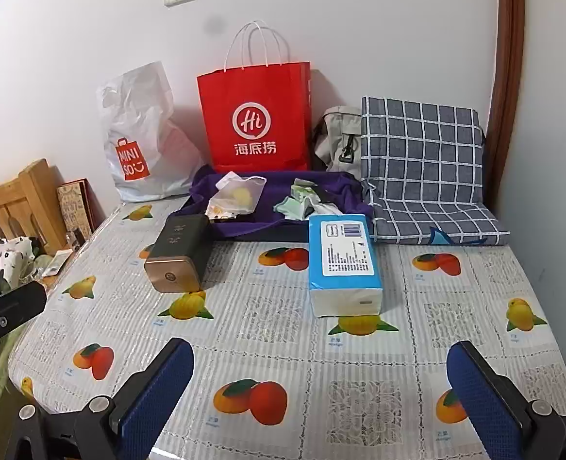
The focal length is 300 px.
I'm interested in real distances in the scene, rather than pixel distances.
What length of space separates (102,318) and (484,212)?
0.718m

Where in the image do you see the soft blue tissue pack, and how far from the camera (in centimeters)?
(344, 264), 37.0 centimeters

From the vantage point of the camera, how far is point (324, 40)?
1.967 ft

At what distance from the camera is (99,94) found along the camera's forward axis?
539 millimetres

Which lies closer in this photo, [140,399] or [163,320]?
[140,399]

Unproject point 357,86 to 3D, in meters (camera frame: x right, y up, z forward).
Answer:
(0.169, 0.351, 0.651)

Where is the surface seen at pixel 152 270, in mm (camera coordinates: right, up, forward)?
(-197, -57, 418)

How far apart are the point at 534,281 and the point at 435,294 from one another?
14.24 inches

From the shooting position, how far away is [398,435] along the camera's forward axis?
0.233 meters

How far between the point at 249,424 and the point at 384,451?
142 mm

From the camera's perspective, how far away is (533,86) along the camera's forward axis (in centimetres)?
44.6

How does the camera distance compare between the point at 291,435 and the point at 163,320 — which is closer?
the point at 291,435

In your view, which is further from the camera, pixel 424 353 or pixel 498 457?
pixel 424 353

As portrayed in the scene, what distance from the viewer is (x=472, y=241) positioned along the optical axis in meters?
0.448

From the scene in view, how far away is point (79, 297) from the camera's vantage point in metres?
0.446

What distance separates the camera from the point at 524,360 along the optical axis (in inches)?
10.31

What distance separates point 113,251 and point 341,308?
471 mm

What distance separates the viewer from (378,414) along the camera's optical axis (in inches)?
10.10
